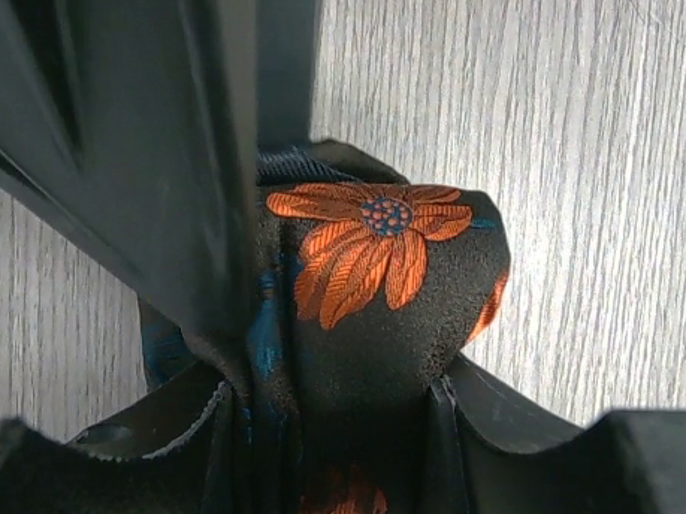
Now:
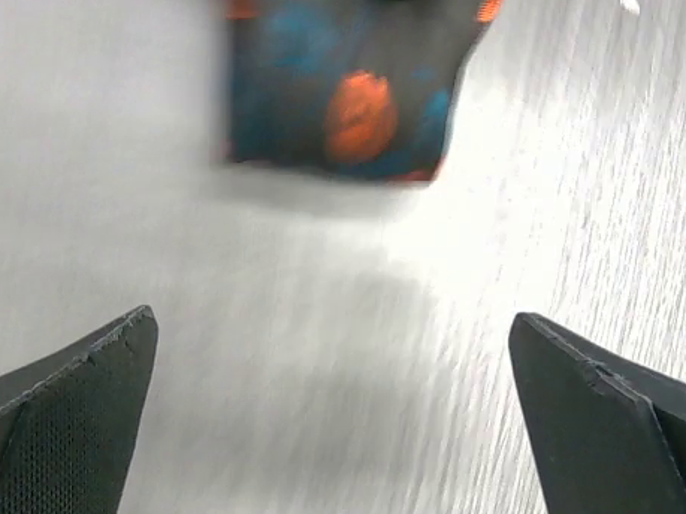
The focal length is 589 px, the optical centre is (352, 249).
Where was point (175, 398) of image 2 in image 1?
out of view
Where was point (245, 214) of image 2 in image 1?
hidden
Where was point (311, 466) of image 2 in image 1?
out of view
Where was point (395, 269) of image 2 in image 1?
hidden
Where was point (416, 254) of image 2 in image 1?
hidden
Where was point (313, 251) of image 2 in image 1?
hidden
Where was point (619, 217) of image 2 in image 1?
out of view
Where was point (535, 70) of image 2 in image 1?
[583, 204]
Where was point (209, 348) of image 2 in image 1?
out of view
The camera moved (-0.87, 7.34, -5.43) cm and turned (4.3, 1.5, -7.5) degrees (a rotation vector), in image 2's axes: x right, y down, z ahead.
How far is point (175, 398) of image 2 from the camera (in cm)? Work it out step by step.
Match in image 1: out of view, so can't triangulate
Depth: about 20.1 cm
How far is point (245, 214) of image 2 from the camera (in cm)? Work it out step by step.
Match in image 1: hidden, so can't triangulate
Depth: about 20.4 cm
